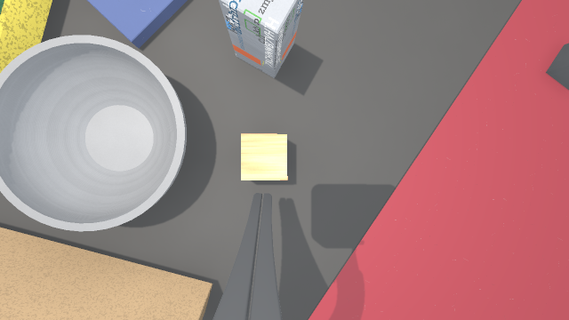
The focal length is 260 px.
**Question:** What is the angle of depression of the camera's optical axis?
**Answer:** 86 deg

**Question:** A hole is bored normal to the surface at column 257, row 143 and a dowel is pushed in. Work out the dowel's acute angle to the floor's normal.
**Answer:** 0 deg

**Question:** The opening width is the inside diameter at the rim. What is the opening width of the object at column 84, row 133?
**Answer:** 0.10 m

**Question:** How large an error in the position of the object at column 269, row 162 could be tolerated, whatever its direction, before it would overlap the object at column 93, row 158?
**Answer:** 0.03 m

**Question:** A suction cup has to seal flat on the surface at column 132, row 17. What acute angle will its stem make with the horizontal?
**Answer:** 90 deg

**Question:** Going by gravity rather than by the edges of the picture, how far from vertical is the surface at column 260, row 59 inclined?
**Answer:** 0 deg

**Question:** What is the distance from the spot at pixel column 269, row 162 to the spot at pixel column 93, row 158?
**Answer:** 0.12 m

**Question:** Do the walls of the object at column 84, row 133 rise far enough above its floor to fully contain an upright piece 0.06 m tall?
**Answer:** No

